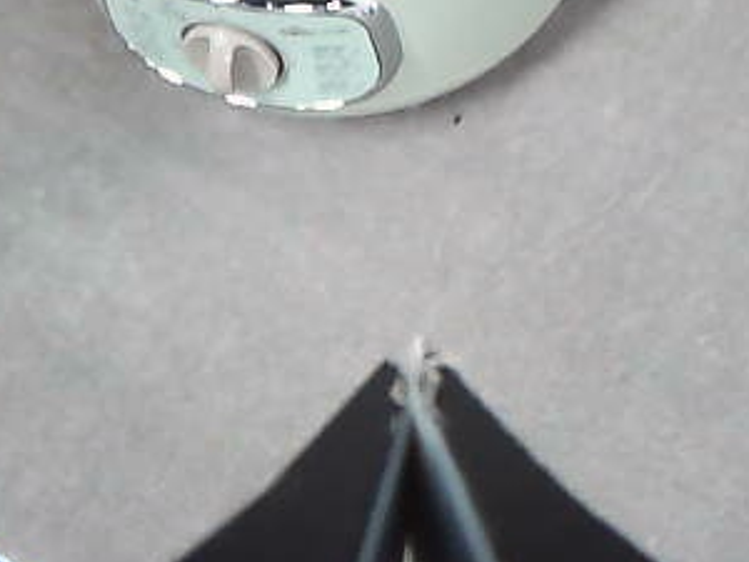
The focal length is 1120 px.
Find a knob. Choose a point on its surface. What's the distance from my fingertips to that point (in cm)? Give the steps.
Where the fingertips would meet: pixel (423, 386), depth ~ 13.4 cm
Knob: pixel (240, 66), depth ~ 43.5 cm
Ahead = object depth - fingertip depth = 43.5 - 13.4 = 30.1 cm
Right of the fingertips ~ -7.1 cm
Down from the fingertips ~ -6.6 cm
Distance = sqrt(ahead**2 + right**2 + down**2) = sqrt(30.1**2 + (-7.1)**2 + (-6.6)**2) = 31.6 cm
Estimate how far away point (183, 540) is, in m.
0.444
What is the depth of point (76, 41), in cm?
54.1
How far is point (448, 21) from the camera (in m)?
0.442
